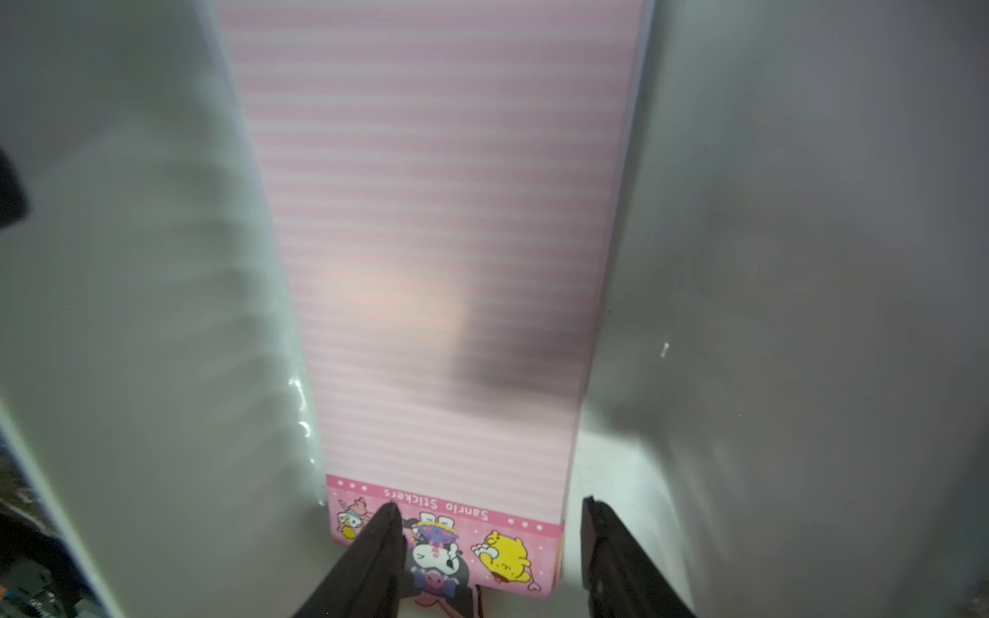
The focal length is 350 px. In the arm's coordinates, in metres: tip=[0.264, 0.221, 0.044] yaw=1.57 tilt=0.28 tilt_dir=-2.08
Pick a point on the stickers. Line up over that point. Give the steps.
Stickers: at (444, 269)
Where the gripper would land: (511, 448)
Error right in the image ≈ -0.020 m
Error up in the image ≈ 0.058 m
Image right, in the arm's axes = (cos(yaw), sin(yaw)) = (cos(1.57), sin(1.57)) = (0.001, 1.000)
Image up, in the arm's axes = (-sin(yaw), cos(yaw)) = (-1.000, 0.001)
Move = error right × image right + error up × image up = -0.020 × (0.001, 1.000) + 0.058 × (-1.000, 0.001) = (-0.058, -0.020) m
Target = tip + move = (0.264, 0.221) + (-0.058, -0.020) = (0.206, 0.201) m
Length of the move = √((-0.058)² + (-0.020)²) = 0.061 m
Lined up before moving (within 0.02 m)? 0.061 ≥ 0.02, so no
